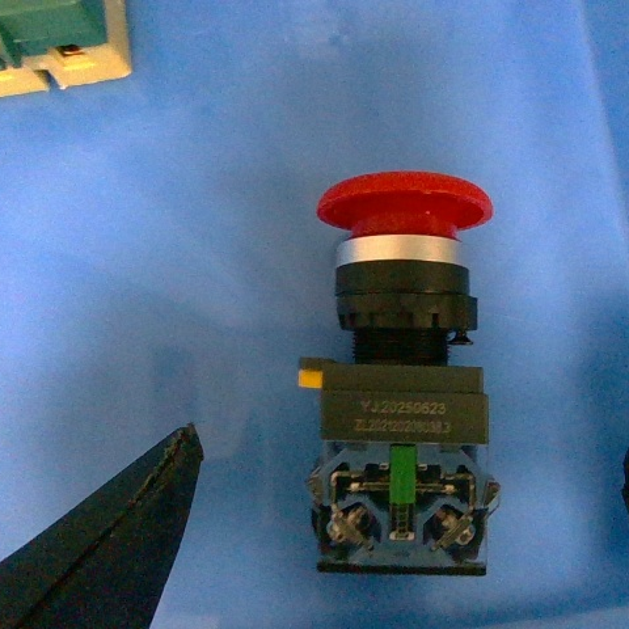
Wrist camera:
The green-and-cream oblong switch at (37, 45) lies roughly five inches from the fingertips.
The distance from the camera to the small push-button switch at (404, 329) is four inches.
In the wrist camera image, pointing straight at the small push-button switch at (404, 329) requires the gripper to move up.
